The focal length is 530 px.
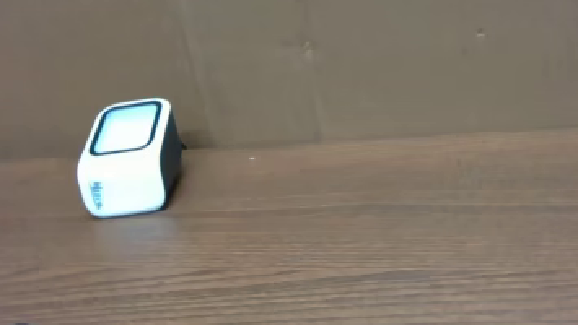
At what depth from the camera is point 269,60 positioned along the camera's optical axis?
631 millimetres

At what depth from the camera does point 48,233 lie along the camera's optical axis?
0.570 m

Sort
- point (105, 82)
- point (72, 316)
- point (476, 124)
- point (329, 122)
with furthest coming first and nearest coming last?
point (105, 82) > point (329, 122) > point (476, 124) > point (72, 316)

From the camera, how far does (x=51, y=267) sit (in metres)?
0.503

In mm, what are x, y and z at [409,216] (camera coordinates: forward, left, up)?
(466, -108, -49)

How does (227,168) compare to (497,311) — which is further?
(227,168)

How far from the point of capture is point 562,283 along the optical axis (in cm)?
35.5

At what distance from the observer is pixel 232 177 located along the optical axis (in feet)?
1.995

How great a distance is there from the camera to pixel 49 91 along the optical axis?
2.464ft

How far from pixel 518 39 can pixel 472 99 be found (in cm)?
8.0

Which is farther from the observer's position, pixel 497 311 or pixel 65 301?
pixel 65 301

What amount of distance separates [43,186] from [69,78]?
0.149 meters

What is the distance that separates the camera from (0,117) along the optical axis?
0.802 m

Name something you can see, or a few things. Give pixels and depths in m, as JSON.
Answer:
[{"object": "scanner", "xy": [127, 156], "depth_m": 0.554}]

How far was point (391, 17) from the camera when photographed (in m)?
0.567

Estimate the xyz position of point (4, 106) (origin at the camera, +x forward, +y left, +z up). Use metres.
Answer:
(0.790, 0.413, 0.082)

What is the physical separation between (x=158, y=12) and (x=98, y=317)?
1.231 ft

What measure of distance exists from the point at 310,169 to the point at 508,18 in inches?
10.38
